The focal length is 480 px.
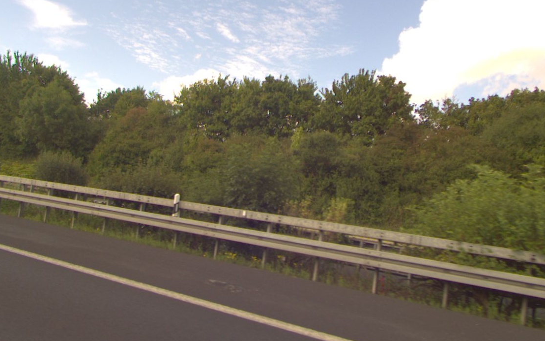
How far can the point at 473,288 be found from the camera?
965 cm

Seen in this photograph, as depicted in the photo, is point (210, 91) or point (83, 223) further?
point (210, 91)

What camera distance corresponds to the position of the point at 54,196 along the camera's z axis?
16.7 meters

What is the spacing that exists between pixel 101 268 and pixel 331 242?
4.91 meters

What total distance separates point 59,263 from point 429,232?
6873 millimetres

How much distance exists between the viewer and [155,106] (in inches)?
1966

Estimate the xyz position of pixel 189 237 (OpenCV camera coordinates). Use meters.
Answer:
(-2.37, 1.84, 13.66)

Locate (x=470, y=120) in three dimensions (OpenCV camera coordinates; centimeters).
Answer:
(1593, -386, 3978)

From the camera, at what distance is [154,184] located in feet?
46.2

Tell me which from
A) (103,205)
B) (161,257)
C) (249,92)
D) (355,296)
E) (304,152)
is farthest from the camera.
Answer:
(249,92)

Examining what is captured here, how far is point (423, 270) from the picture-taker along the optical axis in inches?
352

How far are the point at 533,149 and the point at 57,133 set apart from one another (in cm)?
4095

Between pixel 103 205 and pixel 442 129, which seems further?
pixel 442 129

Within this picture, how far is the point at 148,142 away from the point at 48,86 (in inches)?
491

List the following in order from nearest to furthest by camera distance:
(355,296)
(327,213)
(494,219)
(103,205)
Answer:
1. (355,296)
2. (494,219)
3. (327,213)
4. (103,205)

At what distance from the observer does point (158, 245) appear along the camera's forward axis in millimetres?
12288

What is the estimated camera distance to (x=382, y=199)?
3180cm

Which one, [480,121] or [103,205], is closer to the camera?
[103,205]

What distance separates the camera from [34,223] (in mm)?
13365

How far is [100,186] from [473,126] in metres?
31.7

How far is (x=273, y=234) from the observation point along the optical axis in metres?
12.7

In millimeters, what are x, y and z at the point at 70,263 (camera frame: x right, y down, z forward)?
(-3431, 1512, 8051)

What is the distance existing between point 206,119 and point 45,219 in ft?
108
